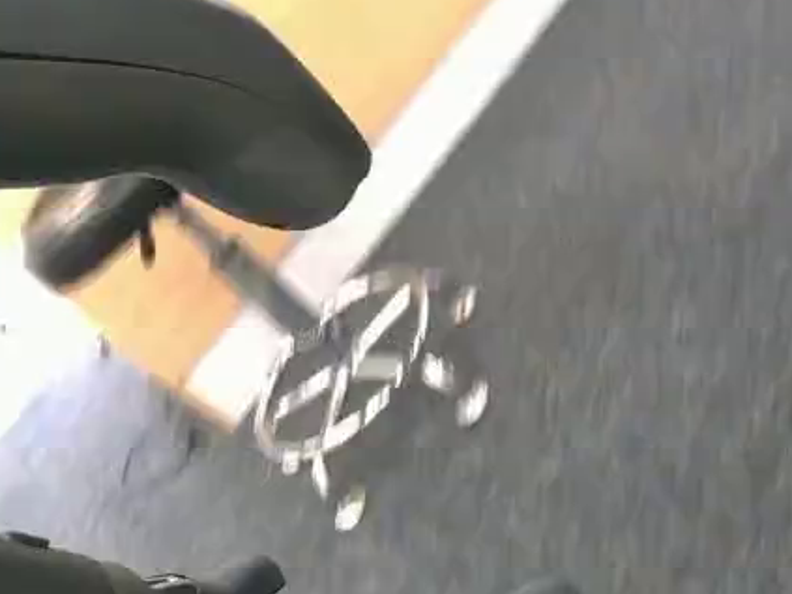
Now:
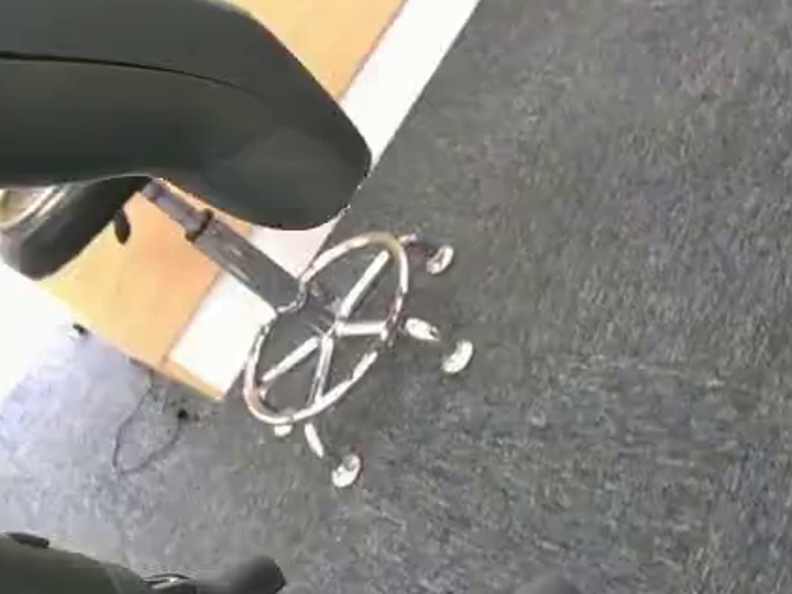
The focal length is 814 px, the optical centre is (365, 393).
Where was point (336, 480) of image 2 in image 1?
[339, 520]
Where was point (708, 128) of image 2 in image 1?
[742, 194]
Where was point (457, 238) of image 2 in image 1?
[482, 285]
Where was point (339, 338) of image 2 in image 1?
[355, 375]
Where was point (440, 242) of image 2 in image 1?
[465, 289]
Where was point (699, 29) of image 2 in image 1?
[739, 96]
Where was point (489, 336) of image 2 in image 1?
[506, 387]
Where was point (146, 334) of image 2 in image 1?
[165, 355]
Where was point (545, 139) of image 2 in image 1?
[577, 194]
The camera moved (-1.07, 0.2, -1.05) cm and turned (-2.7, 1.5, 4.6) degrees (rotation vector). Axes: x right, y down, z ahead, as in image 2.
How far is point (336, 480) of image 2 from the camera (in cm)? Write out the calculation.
In image 1: (339, 520)
Lens distortion: small
With the camera's turn undone = (339, 520) rotated by (2.7, -1.5, -4.6) degrees = (327, 484)
Shift in x = 327 - 336 = -9 px, too small to triangulate
Estimated depth ≈ 103.9 cm
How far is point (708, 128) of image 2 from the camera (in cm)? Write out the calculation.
In image 1: (742, 194)
Lens distortion: small
With the camera's turn undone = (742, 194) rotated by (2.7, -1.5, -4.6) degrees = (703, 126)
Shift in x = 703 - 708 = -5 px, too small to triangulate
Estimated depth ≈ 87.8 cm
